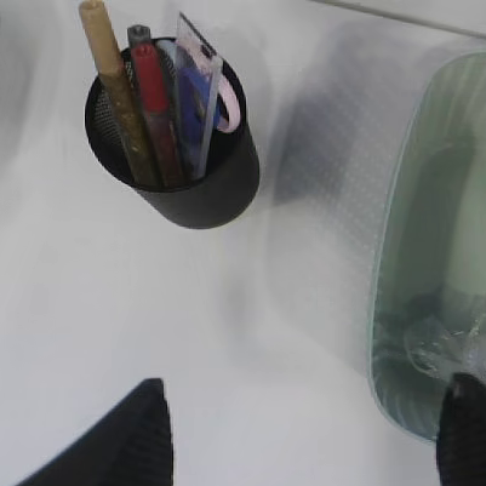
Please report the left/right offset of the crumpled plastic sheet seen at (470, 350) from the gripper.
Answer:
4.0 inches right
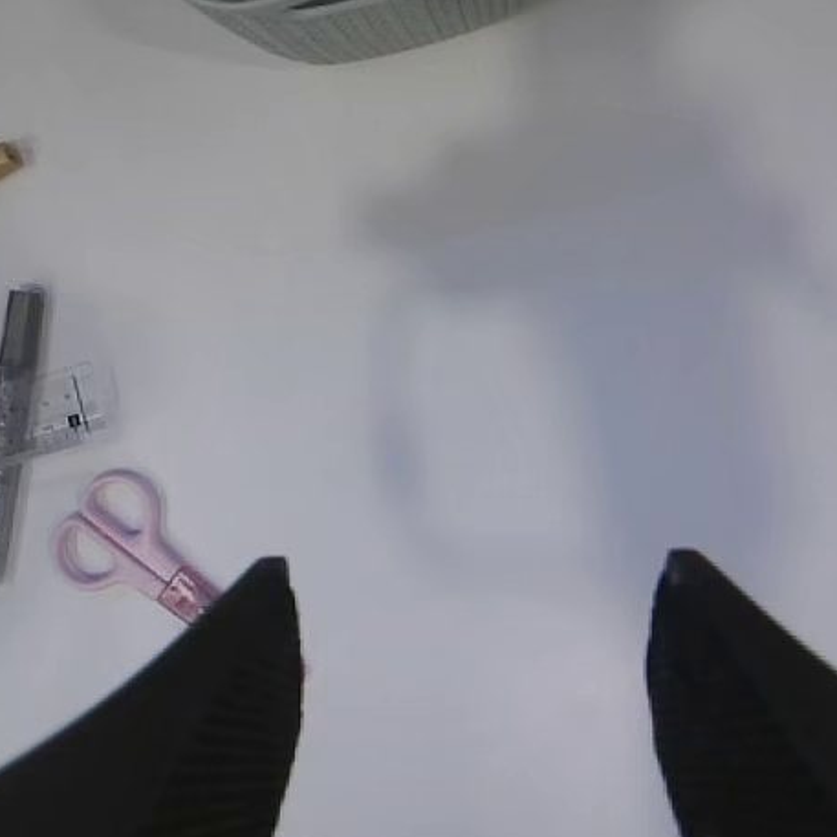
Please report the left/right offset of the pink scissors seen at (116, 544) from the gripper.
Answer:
5.9 inches left
